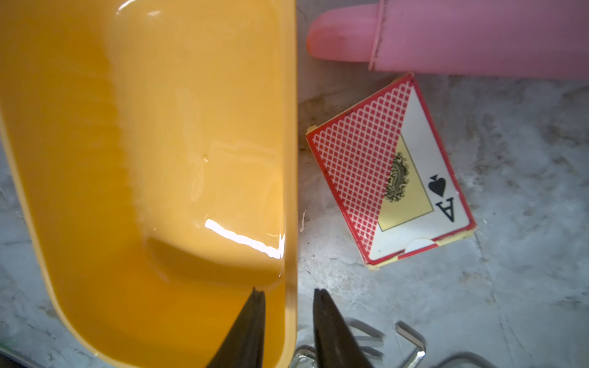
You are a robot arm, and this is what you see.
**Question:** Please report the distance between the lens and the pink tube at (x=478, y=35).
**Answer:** About 3.8 in

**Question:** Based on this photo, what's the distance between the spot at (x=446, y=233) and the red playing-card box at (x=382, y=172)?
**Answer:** About 2.0 in

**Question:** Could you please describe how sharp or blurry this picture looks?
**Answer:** Slightly soft and blurry.

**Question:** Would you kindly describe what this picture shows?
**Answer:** It shows a yellow-orange tray, a red and white box of playing cards, a pink object and some metal items on a grey marbled surface, with dark gripper fingers at the bottom edge.

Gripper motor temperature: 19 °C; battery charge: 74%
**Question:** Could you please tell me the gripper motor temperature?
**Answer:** The gripper motor temperature is 19 °C.

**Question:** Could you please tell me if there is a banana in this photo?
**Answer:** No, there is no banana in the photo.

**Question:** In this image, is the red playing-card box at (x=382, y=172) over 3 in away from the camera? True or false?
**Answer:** True

